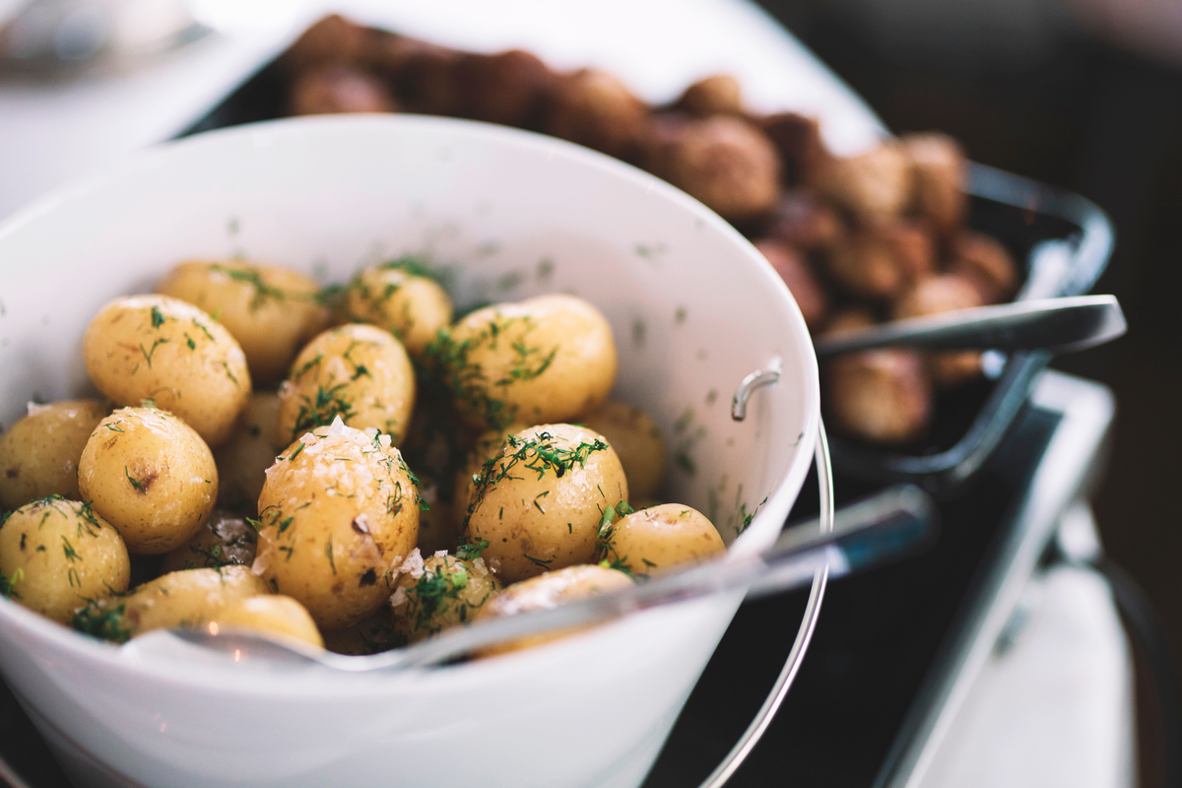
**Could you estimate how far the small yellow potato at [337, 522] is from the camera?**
274 mm

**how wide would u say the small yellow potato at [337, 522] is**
40 mm

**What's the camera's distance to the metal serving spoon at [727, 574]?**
238 mm

